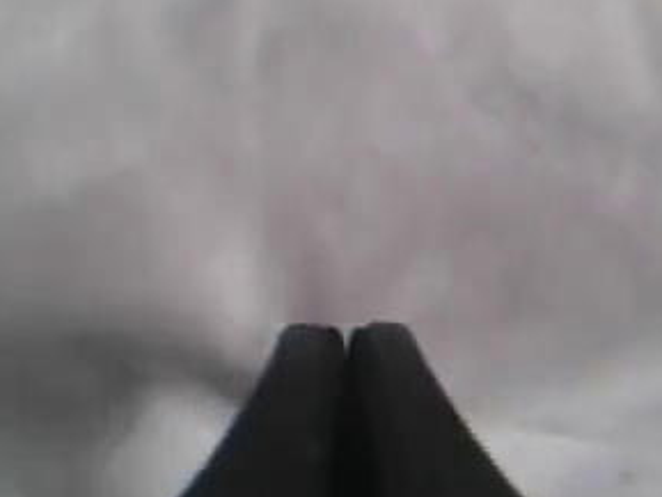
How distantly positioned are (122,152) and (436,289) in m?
0.052

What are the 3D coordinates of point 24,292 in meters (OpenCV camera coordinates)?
(-0.044, 0.006, 0.165)

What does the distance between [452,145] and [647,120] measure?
3.3 cm

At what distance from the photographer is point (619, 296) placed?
180 millimetres

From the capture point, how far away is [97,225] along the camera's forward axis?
0.165m

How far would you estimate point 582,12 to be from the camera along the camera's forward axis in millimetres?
178

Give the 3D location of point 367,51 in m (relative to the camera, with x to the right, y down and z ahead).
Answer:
(0.006, -0.030, 0.173)

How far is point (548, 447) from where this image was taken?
0.588 ft

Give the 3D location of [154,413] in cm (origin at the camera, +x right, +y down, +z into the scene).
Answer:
(-2.6, 2.4, 17.0)

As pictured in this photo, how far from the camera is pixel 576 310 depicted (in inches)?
7.04

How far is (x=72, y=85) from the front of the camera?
0.163 meters

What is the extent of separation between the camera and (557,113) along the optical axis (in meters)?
0.178

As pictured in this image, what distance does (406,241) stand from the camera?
17.4cm

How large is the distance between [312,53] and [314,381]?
3.11 inches

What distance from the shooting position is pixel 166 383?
17.0 cm

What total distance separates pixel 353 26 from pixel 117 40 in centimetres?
3.6

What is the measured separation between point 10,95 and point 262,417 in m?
0.085
